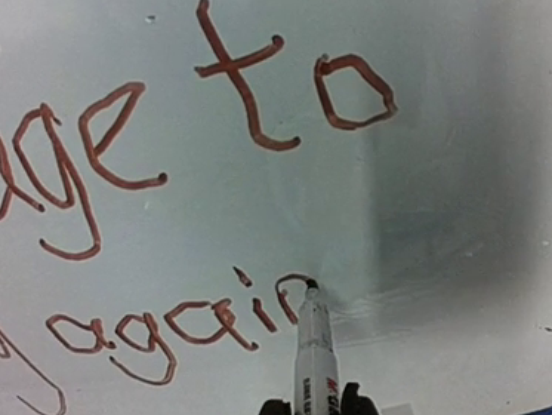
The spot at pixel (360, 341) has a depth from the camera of 159 mm.
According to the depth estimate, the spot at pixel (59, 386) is 193 mm from the camera.
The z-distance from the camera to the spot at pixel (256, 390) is 177 mm.
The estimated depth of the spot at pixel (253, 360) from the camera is 168 mm.
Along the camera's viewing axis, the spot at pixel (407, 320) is 153 mm out.
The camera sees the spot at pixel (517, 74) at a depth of 107 mm.
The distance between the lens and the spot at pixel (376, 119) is 118 mm.
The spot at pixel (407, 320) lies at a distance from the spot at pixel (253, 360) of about 53 mm.
